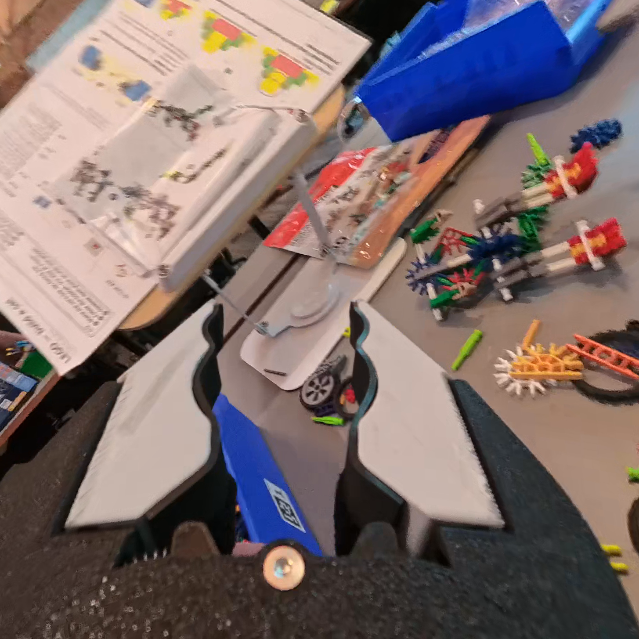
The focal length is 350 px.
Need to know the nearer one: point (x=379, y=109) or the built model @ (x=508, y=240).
Going with the built model @ (x=508, y=240).

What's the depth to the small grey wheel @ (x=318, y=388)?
Roughly 352 mm from the viewpoint.

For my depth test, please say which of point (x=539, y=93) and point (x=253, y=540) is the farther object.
That would be point (x=539, y=93).

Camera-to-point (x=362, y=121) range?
Close to 2881 mm.

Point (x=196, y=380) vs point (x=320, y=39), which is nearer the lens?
Point (x=196, y=380) is the nearer one.

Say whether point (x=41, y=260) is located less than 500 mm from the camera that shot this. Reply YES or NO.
YES

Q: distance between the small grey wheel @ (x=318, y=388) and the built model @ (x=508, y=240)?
Approximately 205 mm.

